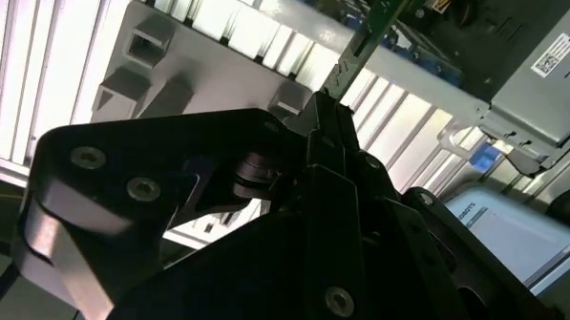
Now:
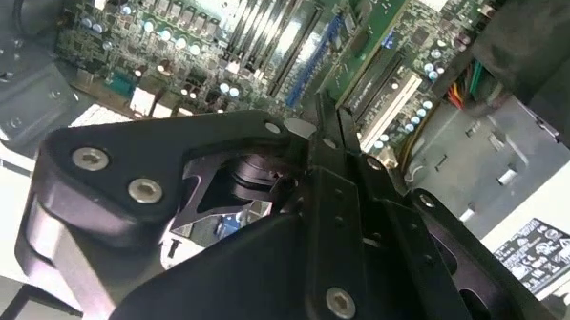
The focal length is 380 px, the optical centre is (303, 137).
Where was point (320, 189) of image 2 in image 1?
on the gripper
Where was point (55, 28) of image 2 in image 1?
out of view
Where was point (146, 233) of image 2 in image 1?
on the gripper
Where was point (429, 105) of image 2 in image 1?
out of view
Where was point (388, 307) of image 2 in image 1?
on the gripper
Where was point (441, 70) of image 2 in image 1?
out of view
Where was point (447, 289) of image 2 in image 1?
on the gripper
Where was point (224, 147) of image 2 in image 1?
on the gripper
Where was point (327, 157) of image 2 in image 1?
on the gripper
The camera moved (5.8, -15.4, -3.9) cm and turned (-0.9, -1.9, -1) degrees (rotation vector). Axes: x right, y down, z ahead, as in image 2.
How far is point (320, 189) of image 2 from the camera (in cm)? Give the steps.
In image 1: it moves with the camera, so can't triangulate
Depth ≈ 9.4 cm
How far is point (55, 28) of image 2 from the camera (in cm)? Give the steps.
In image 1: out of view, so can't triangulate
Depth ≈ 31.2 cm
